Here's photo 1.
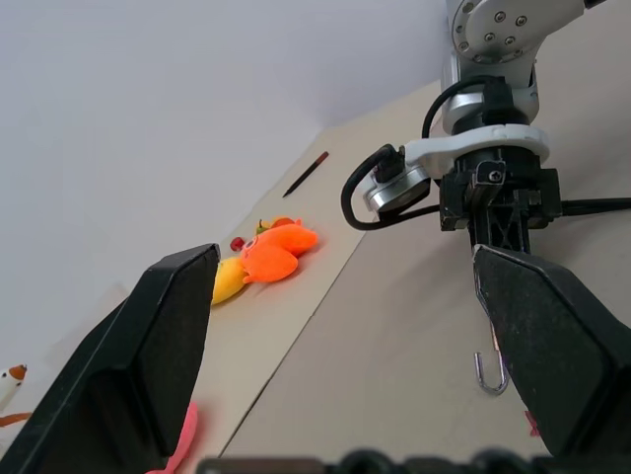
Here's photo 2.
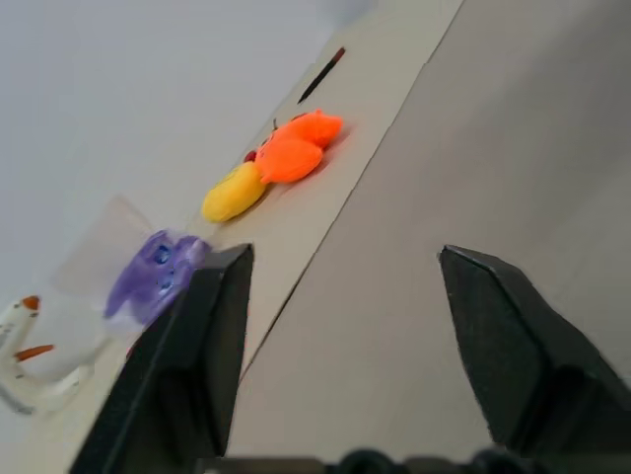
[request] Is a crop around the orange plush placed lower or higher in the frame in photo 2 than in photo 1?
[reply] higher
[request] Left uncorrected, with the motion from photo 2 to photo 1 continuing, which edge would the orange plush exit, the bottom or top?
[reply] bottom
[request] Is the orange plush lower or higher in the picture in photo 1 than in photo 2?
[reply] lower
